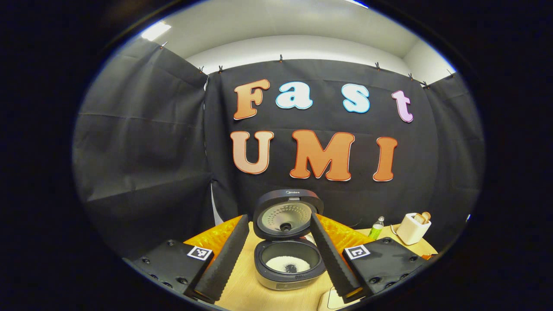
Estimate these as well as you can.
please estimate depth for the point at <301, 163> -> The point at <301, 163> sits about 79.0 centimeters away.
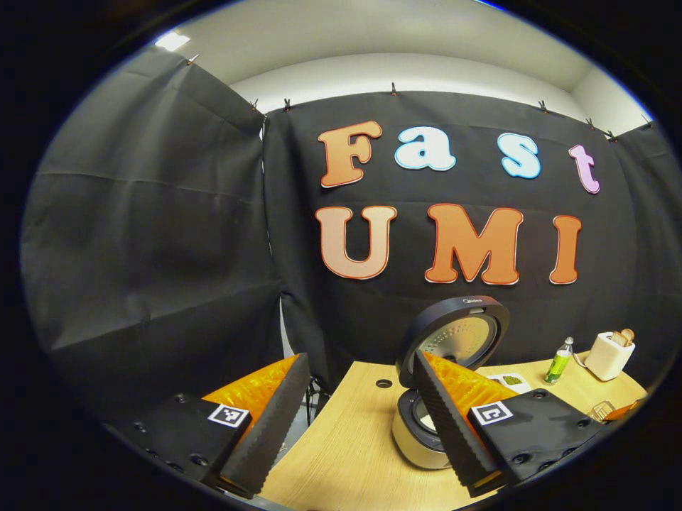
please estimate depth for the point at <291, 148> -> The point at <291, 148> sits about 99.5 centimeters away.
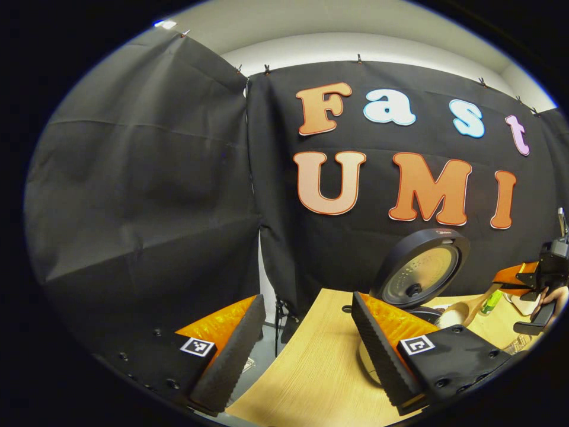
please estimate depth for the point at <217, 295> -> The point at <217, 295> sits about 72.8 centimeters away.
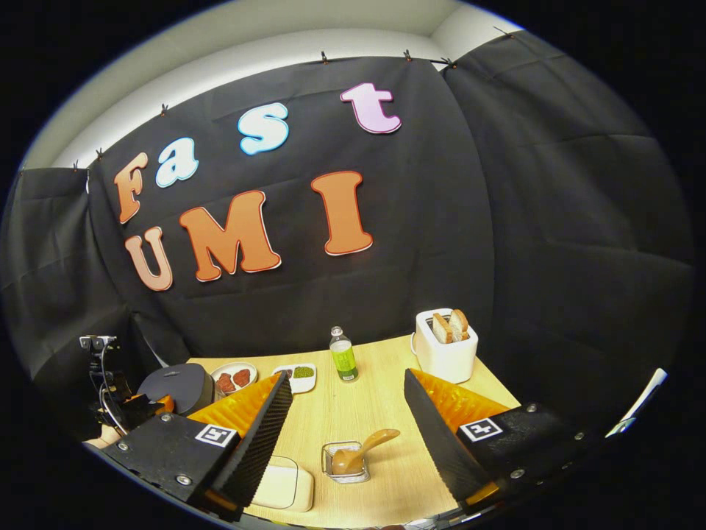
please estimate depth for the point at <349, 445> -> The point at <349, 445> sits about 35.9 centimeters away.
